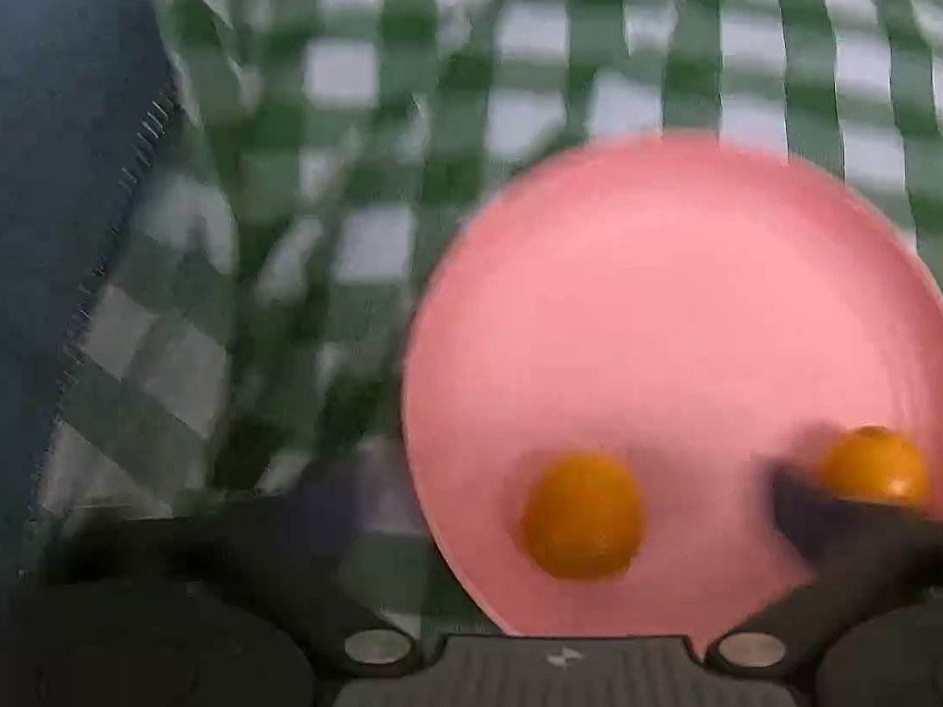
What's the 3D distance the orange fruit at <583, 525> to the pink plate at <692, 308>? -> They're about 9.0 centimeters apart.
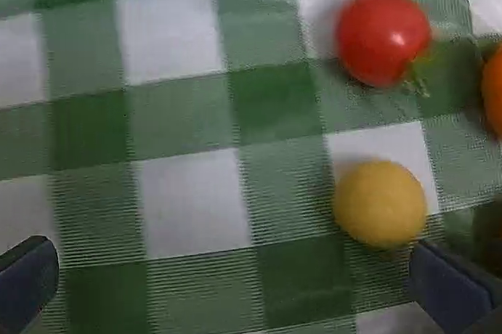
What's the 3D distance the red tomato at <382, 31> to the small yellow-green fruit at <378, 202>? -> They're about 5.1 centimeters apart.
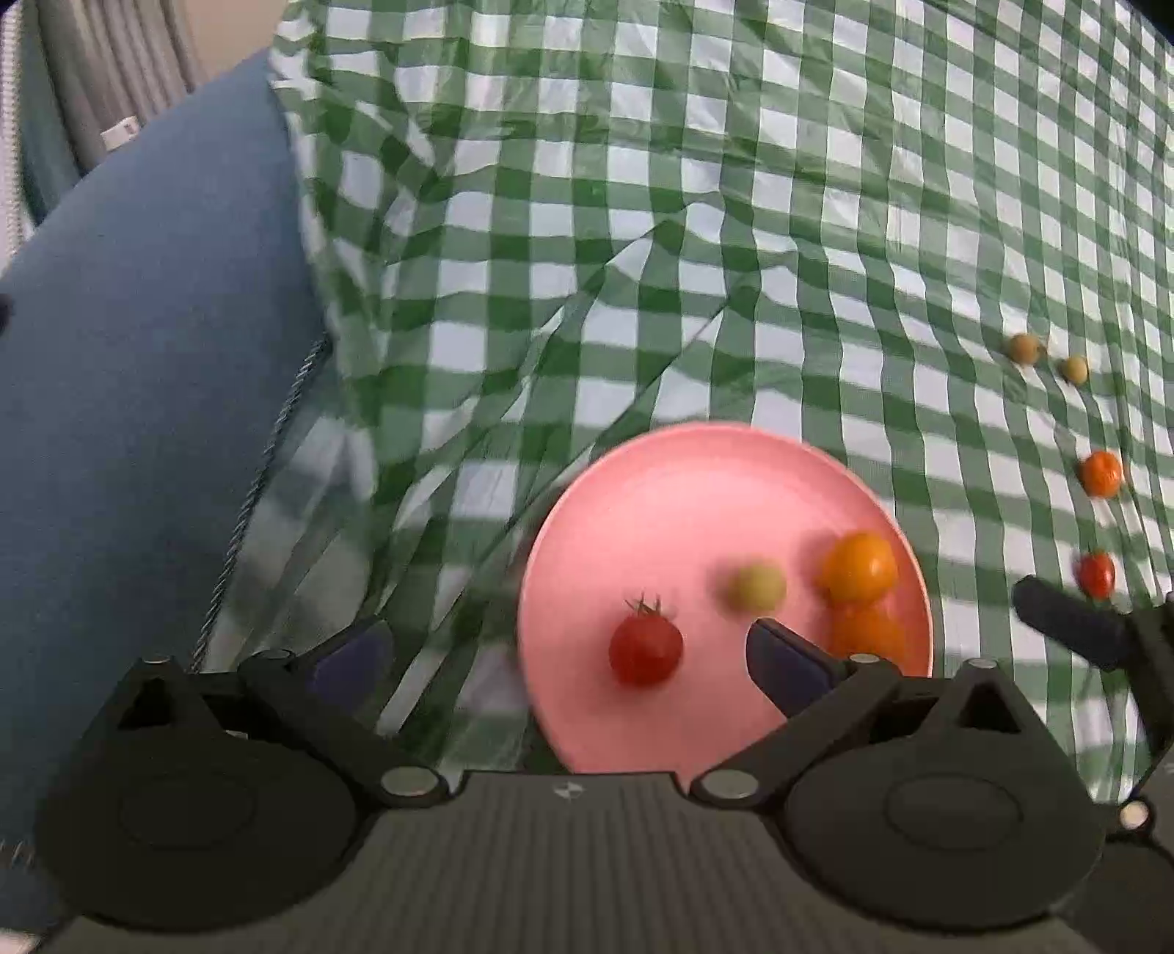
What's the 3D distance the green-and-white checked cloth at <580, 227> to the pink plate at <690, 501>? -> They're about 22.4 centimeters apart.
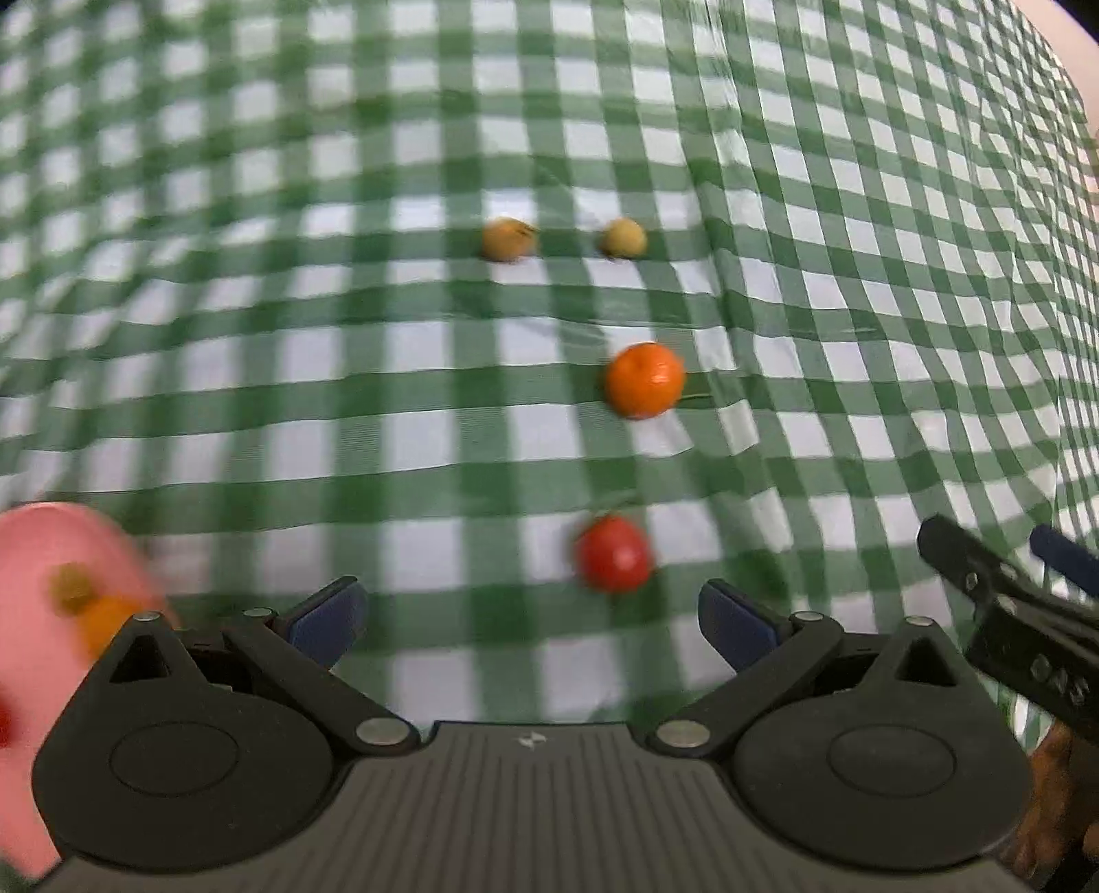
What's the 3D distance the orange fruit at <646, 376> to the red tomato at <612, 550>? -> They're about 8.7 centimeters apart.
